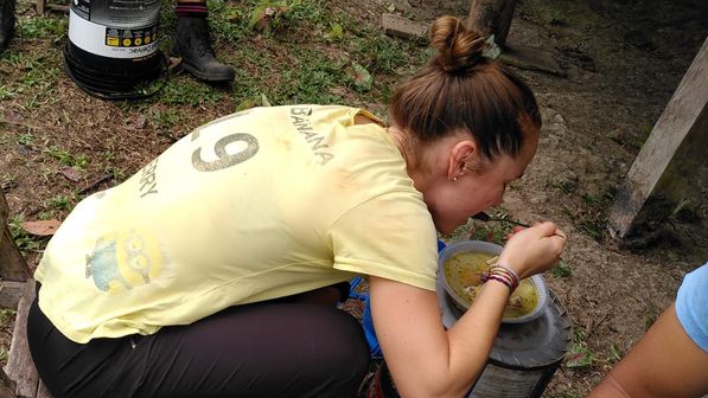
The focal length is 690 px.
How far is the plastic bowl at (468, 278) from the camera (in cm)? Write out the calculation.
Edge pixels: (438, 266), (549, 295)
Real span ≈ 33.8 cm
Span in the image = sqrt((549 - 438)^2 + (295 - 266)^2) = 115 px
Distance = focal length * real span / span in the image = 690 * 33.8 / 115 = 202.8 cm
